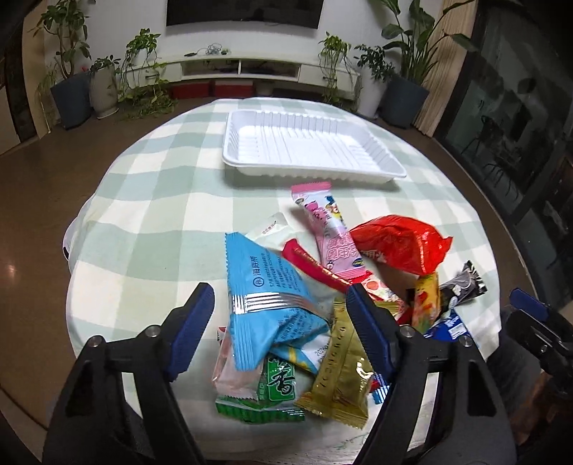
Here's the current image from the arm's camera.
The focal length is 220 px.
Could you work out the distance between point (x=458, y=280) and point (x=134, y=153), in cm? Answer: 49.1 cm
What is the depth value of point (x=319, y=287), in cm? Answer: 16.8 cm
empty white tray visible? Answer: yes
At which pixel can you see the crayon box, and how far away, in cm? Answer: This photo doesn't show any crayon box.
Find a green packet. Give the pixel, then the depth in cm. Answer: (x=276, y=390), 12.5 cm
Find a TV cabinet. Give the pixel, then the depth in cm. Answer: (x=251, y=68), 158.3 cm
